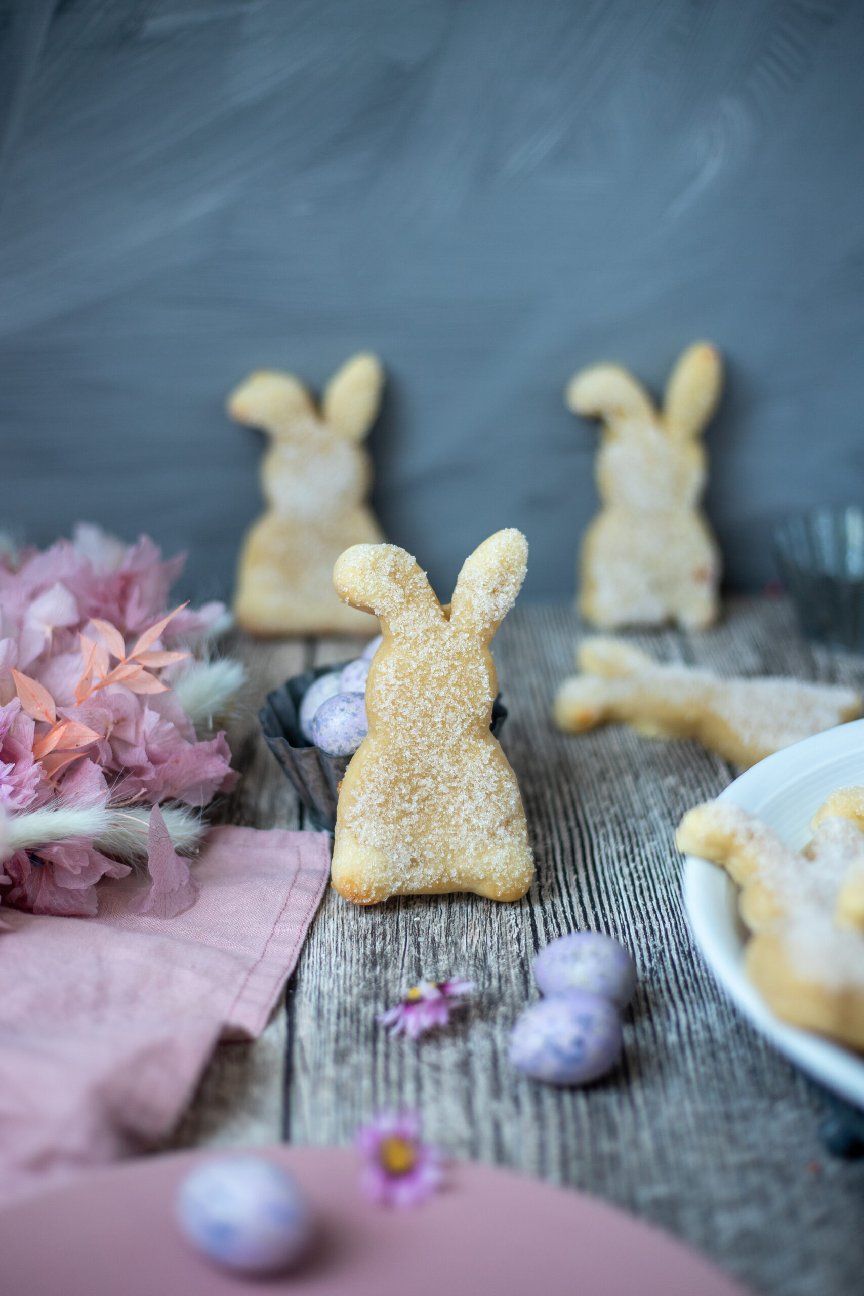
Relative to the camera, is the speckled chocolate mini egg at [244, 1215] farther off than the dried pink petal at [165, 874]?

No.

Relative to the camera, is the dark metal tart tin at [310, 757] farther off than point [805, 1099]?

Yes.

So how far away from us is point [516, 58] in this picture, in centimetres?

46.0 cm.

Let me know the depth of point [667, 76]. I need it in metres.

0.468 m.

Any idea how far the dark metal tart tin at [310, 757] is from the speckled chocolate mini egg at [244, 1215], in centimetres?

14.2 cm.

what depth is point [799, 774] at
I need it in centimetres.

34.7 cm.

